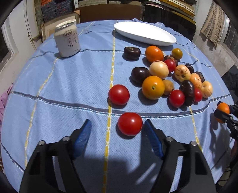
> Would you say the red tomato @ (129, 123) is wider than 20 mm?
yep
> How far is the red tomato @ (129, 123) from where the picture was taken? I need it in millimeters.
100 mm
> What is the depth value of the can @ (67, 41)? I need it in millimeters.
167 mm
